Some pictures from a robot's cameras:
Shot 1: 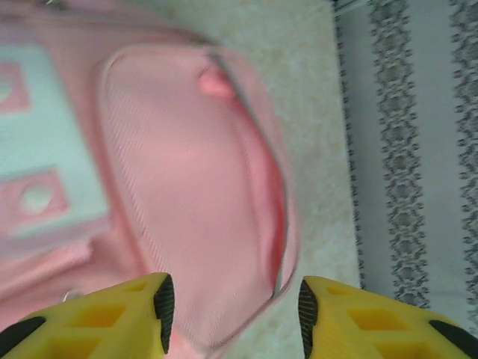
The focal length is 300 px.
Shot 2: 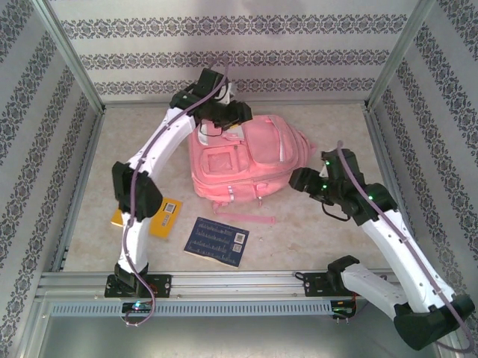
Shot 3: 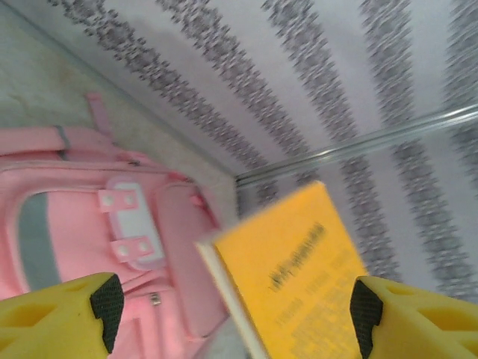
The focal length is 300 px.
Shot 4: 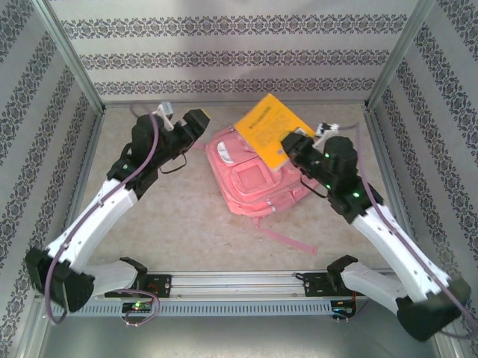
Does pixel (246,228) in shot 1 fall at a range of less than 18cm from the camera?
no
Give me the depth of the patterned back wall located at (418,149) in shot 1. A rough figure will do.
~57cm
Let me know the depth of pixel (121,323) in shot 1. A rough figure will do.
~6cm
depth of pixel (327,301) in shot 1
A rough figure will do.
~7cm
